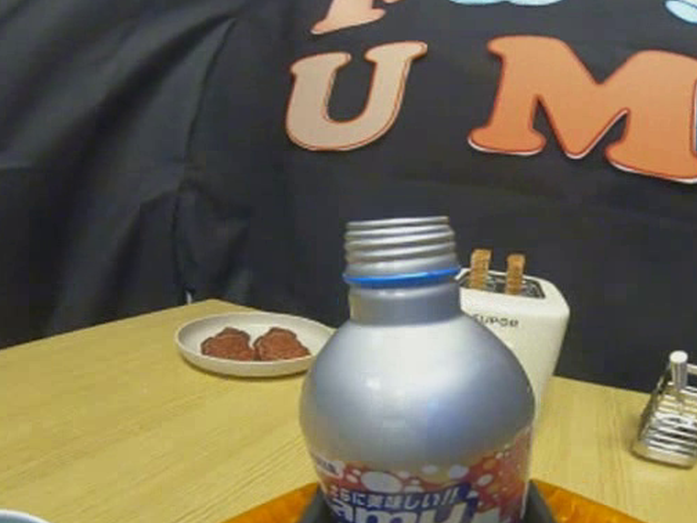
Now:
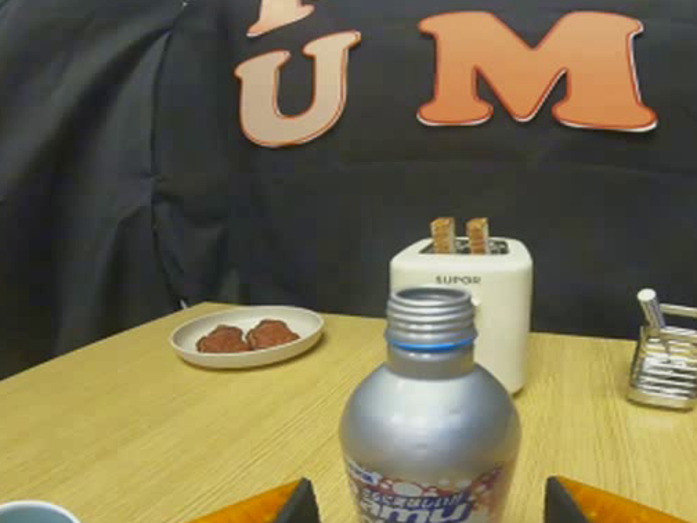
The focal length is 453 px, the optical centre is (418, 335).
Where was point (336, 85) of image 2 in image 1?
[392, 95]
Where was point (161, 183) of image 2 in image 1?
[192, 171]
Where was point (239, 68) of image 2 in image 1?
[297, 65]
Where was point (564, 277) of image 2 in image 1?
[592, 328]
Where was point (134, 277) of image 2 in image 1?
[145, 264]
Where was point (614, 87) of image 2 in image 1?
[672, 134]
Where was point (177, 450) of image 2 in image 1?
[171, 456]
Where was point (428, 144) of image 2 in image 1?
[473, 169]
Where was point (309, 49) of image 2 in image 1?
[371, 54]
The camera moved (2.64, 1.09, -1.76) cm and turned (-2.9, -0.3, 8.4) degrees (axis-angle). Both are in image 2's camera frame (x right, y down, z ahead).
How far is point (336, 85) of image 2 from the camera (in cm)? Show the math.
Match in image 1: (392, 95)
Lens distortion: too large to triangulate
Depth: about 67.4 cm
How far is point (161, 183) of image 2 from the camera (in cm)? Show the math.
Match in image 1: (192, 171)
Lens distortion: too large to triangulate
Depth: about 75.7 cm
